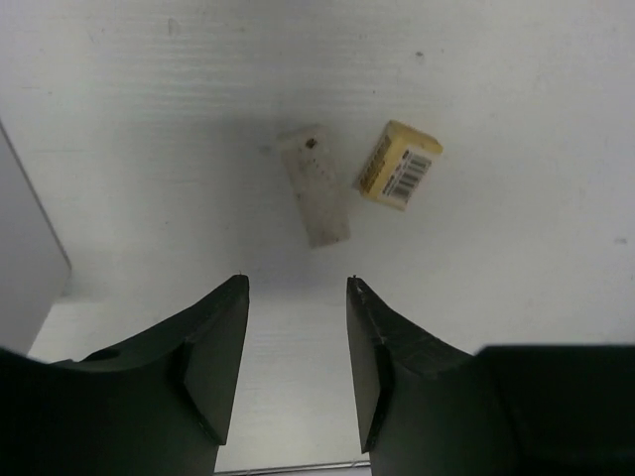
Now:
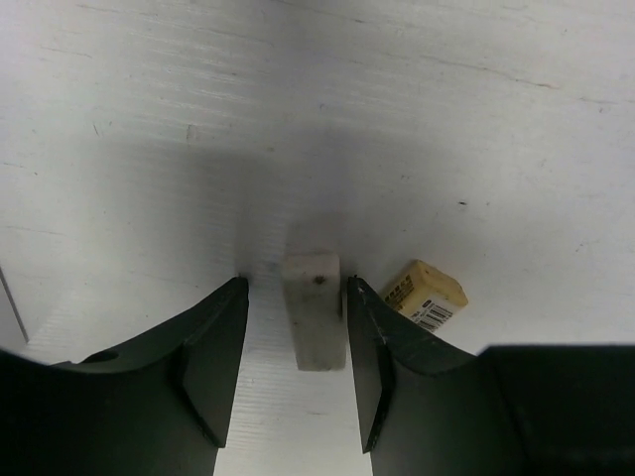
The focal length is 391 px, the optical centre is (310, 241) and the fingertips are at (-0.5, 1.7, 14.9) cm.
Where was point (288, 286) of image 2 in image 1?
[285, 155]
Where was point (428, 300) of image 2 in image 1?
[406, 151]
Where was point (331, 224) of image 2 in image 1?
[311, 96]
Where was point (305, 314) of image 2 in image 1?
[305, 185]
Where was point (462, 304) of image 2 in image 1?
[439, 152]
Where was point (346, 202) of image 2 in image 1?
[319, 72]
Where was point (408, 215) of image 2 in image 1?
[374, 75]
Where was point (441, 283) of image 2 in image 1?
[416, 136]
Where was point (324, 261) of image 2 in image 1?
[312, 129]
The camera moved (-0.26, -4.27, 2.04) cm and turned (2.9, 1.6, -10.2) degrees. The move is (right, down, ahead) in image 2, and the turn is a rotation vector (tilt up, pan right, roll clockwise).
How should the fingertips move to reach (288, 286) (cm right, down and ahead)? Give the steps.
Same point in image 1: (285, 155)
Lens distortion: small
Without the rotation = (285, 155) rotated by (-2.9, -1.6, 10.2) degrees = (288, 171)
Shift in y = 171 - 286 = -115 px
Pixels from centre = 171 - 241 = -70 px
Depth = (focal length * move down - pixels from centre * move ahead) / shift = (391 * (-4.27) - (-70) * 2.04) / (-115) = (-1669.57 - (-142.8)) / (-115) = -1526.77 / (-115) = 13.3 cm
Right of the camera = (x - centre x) * depth / focal length = (288 - 310) * 13.3 / 391 = -0.7 cm
Down from the camera = (y - centre y) * depth / focal length = (286 - 241) * 13.3 / 391 = 1.5 cm
Offset = (right, down, depth) - fingertips = (-0.7, 1.5, 13.3) - (-0.5, 1.7, 14.9) = (-0.2, -0.2, -1.6) cm
If I closed now, would that point be between the fingertips? maybe
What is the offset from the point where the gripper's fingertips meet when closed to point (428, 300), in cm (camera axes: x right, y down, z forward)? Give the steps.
Same point in image 1: (406, 151)
Lens distortion: small
Without the rotation = (406, 151) rotated by (-2.9, -1.6, 10.2) degrees = (406, 189)
Shift in y = 189 - 300 = -111 px
Pixels from centre = 189 - 241 = -52 px
Depth = (focal length * move down - pixels from centre * move ahead) / shift = (391 * (-4.27) - (-52) * 2.04) / (-111) = (-1669.57 - (-106.08)) / (-111) = -1563.49 / (-111) = 14.1 cm
Right of the camera = (x - centre x) * depth / focal length = (428 - 310) * 14.1 / 391 = 4.3 cm
Down from the camera = (y - centre y) * depth / focal length = (300 - 241) * 14.1 / 391 = 2.1 cm
Offset = (right, down, depth) - fingertips = (4.3, 2.1, 14.1) - (-0.5, 1.7, 14.9) = (4.8, 0.4, -0.8) cm
If I closed now, would that point be between the fingertips? maybe
